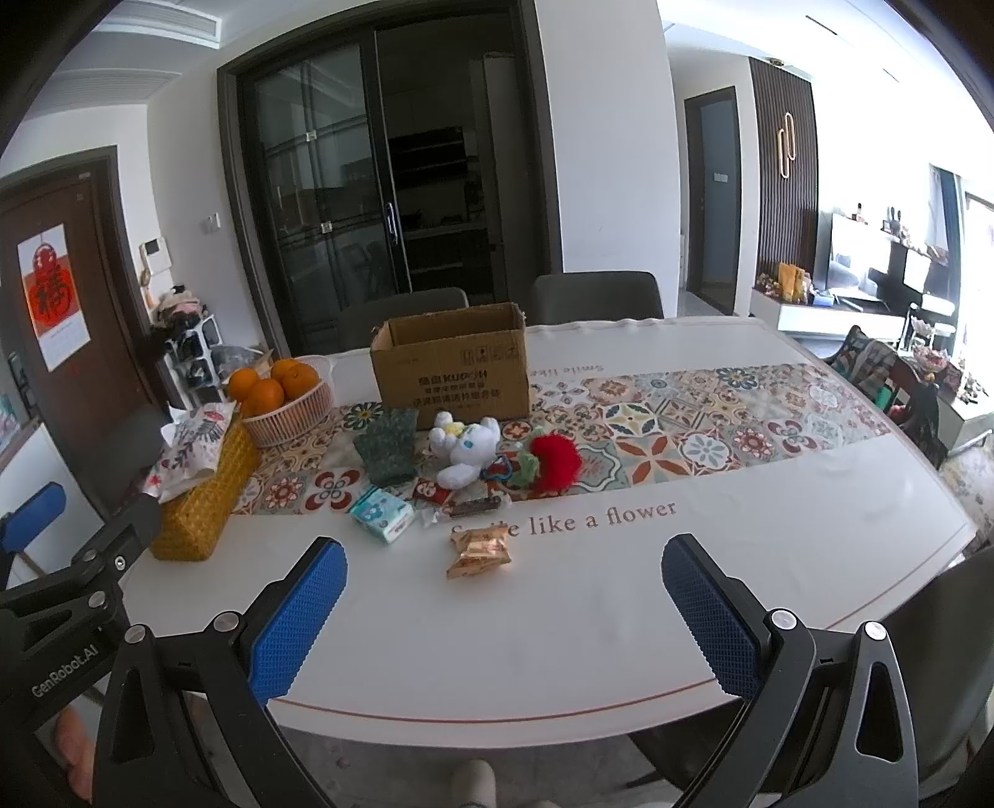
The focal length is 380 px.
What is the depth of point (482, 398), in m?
0.58
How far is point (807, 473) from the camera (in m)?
0.43
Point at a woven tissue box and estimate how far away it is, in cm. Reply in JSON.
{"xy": [203, 491], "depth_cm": 42.7}
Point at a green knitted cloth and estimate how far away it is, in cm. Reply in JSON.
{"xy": [387, 449], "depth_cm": 52.9}
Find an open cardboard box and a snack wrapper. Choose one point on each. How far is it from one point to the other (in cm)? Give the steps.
Open cardboard box: at (451, 367), depth ≈ 54.9 cm
Snack wrapper: at (477, 554), depth ≈ 37.2 cm
Gap across the image ≈ 22.0 cm
Depth gap = 54.9 − 37.2 = 17.7 cm
Total distance = √(gap across the image² + depth gap²) = √(22.0² + 17.7²) = 28.2 cm
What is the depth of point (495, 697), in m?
0.28
